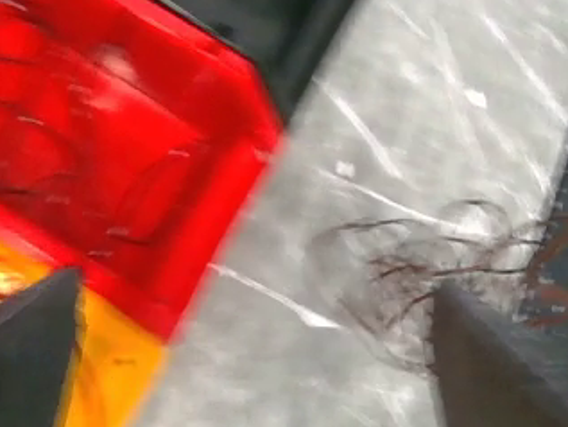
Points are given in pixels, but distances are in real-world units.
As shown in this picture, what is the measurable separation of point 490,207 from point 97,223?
9.32 inches

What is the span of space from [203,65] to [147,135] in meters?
0.07

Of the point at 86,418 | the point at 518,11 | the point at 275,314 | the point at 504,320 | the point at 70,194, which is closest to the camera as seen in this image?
the point at 504,320

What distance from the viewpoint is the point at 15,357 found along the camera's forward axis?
0.369ft

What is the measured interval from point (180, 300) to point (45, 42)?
0.490 feet

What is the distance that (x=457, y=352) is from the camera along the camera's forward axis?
0.12 metres

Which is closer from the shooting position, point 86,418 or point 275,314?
point 86,418

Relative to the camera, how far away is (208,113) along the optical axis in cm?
35.4

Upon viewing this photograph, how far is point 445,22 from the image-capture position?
0.45 meters

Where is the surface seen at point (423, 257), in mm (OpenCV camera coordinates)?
(82, 26, 414)

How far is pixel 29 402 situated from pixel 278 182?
11.04 inches

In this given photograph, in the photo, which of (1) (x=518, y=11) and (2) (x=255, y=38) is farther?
(1) (x=518, y=11)

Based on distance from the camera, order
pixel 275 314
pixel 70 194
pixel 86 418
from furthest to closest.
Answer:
1. pixel 275 314
2. pixel 70 194
3. pixel 86 418

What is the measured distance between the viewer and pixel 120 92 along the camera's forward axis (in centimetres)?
36.8

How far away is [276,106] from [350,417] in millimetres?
172

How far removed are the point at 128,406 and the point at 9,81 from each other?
17.1 centimetres

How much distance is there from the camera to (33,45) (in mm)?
355

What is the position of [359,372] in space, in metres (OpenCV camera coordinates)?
(0.042, 0.087, 0.389)

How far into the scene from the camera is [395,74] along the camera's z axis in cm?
42.9

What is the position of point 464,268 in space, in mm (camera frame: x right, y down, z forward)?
(109, 33, 422)

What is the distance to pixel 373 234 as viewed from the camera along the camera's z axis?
1.332ft

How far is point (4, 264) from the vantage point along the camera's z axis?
0.26 meters
